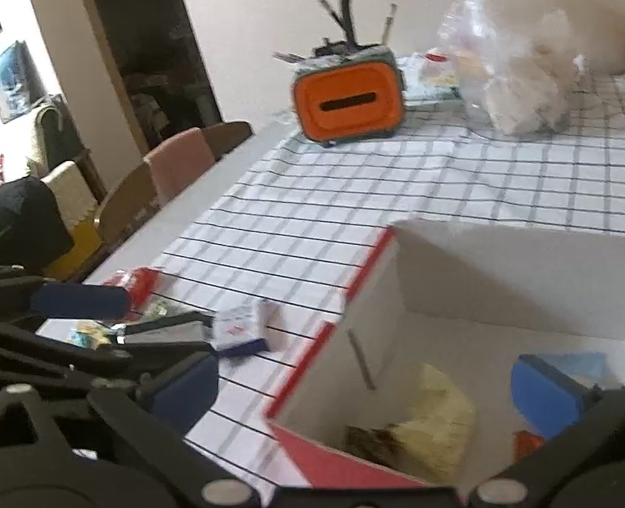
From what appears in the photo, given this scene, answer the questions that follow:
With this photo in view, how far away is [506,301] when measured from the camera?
0.390 meters

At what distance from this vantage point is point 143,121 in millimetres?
3422

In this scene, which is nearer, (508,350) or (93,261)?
(508,350)

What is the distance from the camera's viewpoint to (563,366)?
34.4 cm

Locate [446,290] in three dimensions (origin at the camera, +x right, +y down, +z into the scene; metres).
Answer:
(0.124, 0.034, 0.419)

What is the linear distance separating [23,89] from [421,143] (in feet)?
7.221

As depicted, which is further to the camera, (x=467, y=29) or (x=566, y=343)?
(x=467, y=29)

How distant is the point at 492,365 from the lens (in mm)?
377

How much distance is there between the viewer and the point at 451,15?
0.651m

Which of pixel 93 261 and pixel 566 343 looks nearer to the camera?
pixel 566 343

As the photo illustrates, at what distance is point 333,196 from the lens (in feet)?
2.287

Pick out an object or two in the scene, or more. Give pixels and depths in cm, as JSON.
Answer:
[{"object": "white packet", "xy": [242, 325], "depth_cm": 49.5}, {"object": "blue packet", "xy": [581, 364], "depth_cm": 34.0}, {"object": "red packet", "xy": [139, 284], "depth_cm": 60.7}, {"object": "yellow packet", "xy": [440, 419], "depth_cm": 30.3}]

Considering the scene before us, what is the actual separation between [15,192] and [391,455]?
6.561ft

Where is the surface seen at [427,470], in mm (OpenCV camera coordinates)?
(81, 159, 309)

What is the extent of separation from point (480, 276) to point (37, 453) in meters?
0.382

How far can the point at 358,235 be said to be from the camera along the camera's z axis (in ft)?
1.961

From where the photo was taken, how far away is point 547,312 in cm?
37.2

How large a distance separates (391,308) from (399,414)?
0.313ft
